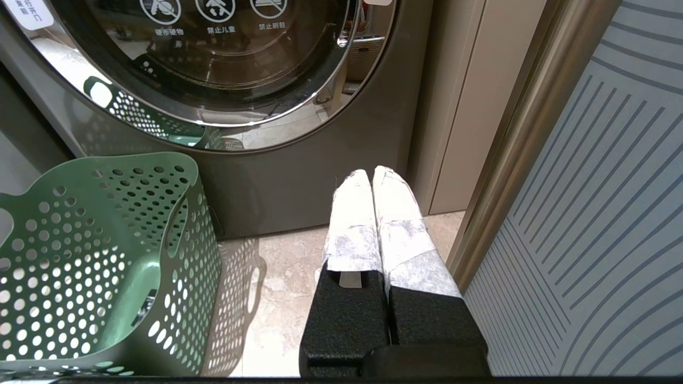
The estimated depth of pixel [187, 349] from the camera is 23 inches.
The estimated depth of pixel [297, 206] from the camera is 32 inches.
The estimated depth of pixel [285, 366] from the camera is 27 inches.
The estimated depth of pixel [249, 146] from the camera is 26 inches.
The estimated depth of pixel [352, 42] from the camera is 22 inches.
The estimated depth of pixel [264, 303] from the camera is 30 inches.
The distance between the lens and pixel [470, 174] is 32 inches.
